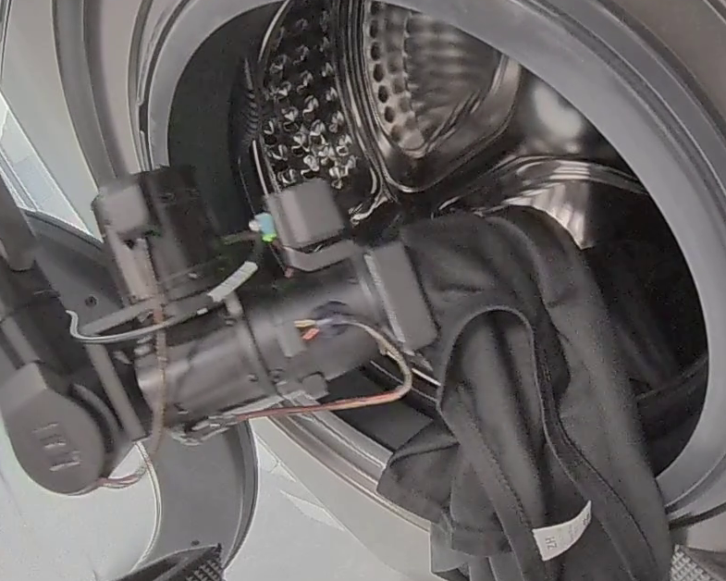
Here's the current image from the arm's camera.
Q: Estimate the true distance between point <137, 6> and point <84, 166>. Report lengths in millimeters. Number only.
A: 169
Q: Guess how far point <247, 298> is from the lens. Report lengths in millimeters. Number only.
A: 223
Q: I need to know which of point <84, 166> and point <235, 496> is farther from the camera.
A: point <235, 496>
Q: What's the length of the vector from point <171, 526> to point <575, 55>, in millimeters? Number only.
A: 450
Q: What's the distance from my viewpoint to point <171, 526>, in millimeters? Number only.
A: 390
